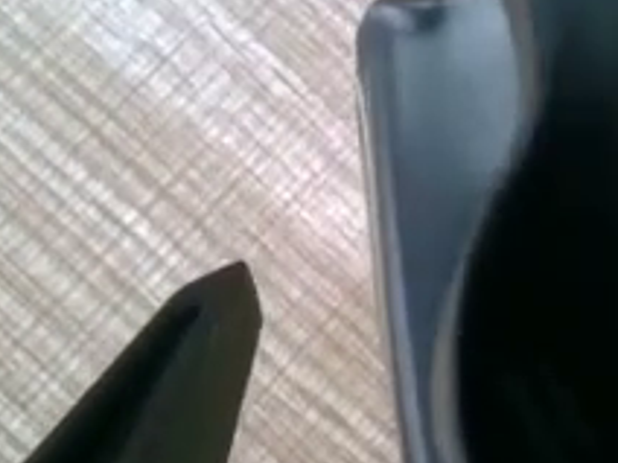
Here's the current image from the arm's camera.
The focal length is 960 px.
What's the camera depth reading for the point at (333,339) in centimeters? The distance between the camera and the point at (333,339) comes out to 17.5 centimeters.
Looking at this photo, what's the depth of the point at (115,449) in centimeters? The image puts the point at (115,449) at a depth of 9.8 centimeters.
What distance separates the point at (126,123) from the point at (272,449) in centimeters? The real-world distance between the point at (126,123) and the point at (272,449) is approximately 6.2 centimeters.
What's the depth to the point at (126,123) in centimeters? The image puts the point at (126,123) at a depth of 18.1 centimeters.
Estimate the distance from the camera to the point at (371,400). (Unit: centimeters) In this image, the depth of the point at (371,400) is roughly 17.3 centimeters.
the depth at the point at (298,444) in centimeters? By my estimate, the point at (298,444) is 17.3 centimeters from the camera.
